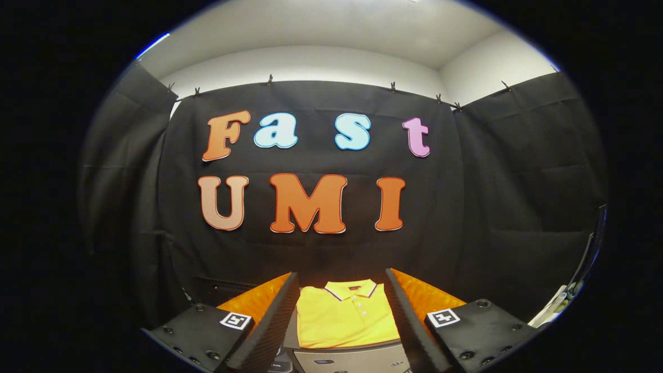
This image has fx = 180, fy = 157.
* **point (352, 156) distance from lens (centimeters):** 90.2
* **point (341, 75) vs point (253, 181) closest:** point (253, 181)
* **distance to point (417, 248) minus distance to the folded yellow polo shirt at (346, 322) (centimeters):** 55.4
